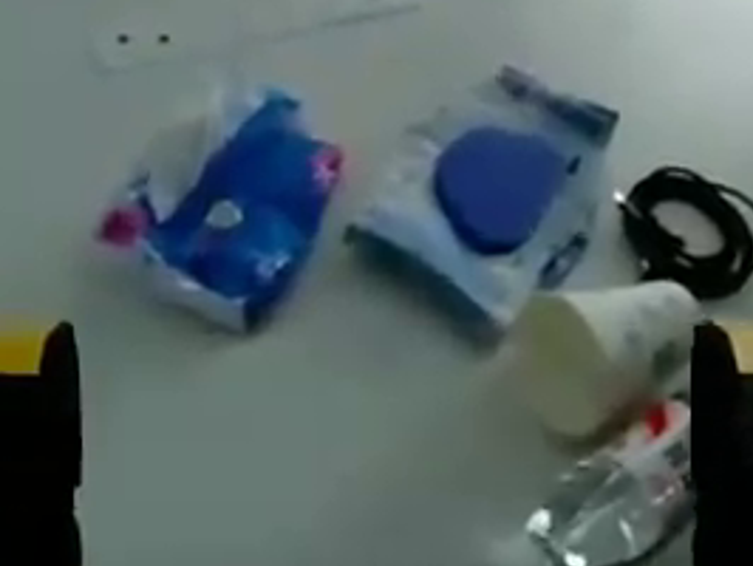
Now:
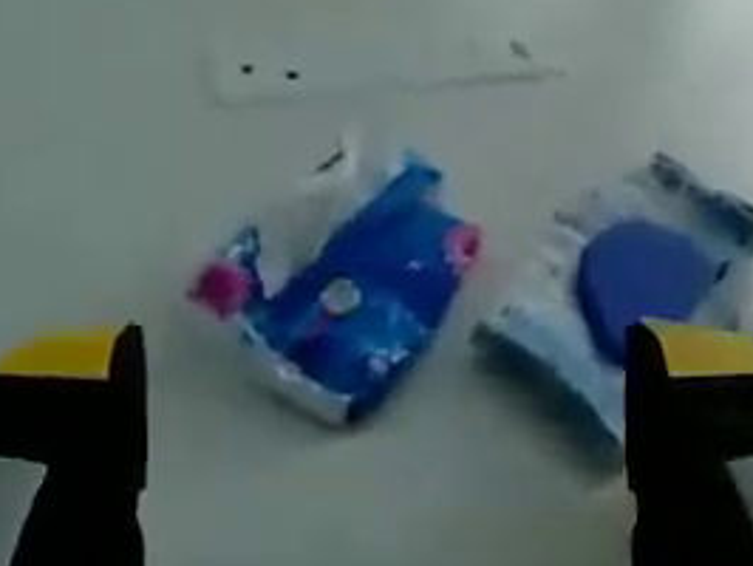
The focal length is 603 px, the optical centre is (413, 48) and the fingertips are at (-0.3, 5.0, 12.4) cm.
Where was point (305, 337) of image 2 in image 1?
[198, 252]
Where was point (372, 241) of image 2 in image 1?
[244, 166]
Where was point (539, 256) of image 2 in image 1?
[397, 164]
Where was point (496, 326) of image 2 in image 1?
[364, 225]
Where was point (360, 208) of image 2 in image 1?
[229, 138]
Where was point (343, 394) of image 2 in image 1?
[238, 298]
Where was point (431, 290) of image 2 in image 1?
[306, 204]
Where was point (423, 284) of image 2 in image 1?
[297, 200]
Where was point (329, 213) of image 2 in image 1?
[203, 146]
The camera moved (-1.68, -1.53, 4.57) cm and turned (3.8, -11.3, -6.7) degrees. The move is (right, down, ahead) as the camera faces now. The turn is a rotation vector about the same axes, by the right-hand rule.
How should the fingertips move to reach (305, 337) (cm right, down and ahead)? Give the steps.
In image 1: (198, 252)
Lens distortion: too large to triangulate
Estimated depth ≈ 23.5 cm
Right of the camera ≈ -4.6 cm
Down from the camera ≈ 12.4 cm
From the fingertips = (right, down, depth) - fingertips = (-4.6, 12.4, 23.5) - (-0.3, 5.0, 12.4) = (-4.3, 7.4, 11.1) cm
Between the fingers? no
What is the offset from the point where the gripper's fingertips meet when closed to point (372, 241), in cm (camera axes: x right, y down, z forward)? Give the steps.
In image 1: (244, 166)
Lens distortion: too large to triangulate
Estimated depth ≈ 27.2 cm
Right of the camera ≈ -1.9 cm
Down from the camera ≈ 9.0 cm
From the fingertips = (right, down, depth) - fingertips = (-1.9, 9.0, 27.2) - (-0.3, 5.0, 12.4) = (-1.6, 4.0, 14.8) cm
Between the fingers? no
